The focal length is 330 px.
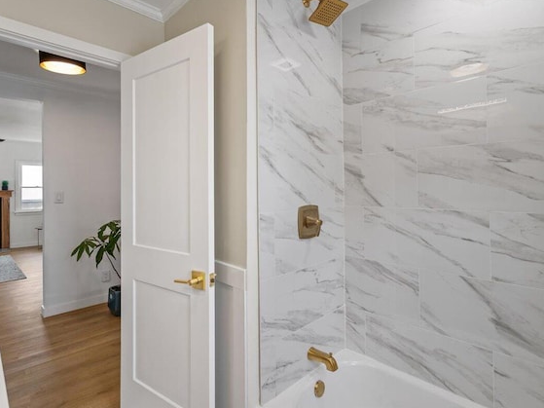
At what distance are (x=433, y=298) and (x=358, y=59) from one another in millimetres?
1316

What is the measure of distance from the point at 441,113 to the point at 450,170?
273 millimetres

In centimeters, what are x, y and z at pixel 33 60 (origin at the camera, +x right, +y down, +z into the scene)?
(-212, -127, 290)

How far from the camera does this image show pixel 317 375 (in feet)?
5.62

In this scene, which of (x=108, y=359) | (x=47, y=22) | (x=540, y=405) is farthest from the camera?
(x=108, y=359)

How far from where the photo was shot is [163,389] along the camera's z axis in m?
1.62

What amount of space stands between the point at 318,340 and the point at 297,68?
142 cm

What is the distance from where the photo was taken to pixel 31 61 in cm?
292

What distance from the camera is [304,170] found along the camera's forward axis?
168cm

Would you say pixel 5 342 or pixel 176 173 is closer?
pixel 176 173

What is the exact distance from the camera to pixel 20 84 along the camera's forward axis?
3.34 m

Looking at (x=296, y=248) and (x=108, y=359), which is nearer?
(x=296, y=248)

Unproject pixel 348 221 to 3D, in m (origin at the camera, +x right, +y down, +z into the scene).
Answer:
(0.45, 0.10, 1.90)

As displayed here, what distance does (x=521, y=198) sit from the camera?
132 centimetres

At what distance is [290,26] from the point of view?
1.60 meters

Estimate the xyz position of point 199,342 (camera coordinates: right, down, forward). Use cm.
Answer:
(-31, 60, 143)

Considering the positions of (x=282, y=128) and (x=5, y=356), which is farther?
(x=5, y=356)

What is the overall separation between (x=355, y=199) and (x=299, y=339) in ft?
2.68

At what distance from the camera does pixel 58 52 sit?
1.64 m

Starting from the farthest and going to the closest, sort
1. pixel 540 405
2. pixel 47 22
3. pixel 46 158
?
pixel 46 158 → pixel 47 22 → pixel 540 405

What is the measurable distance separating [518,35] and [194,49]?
53.1 inches

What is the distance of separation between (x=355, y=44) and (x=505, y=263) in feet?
4.38

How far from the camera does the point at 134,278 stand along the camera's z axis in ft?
5.79
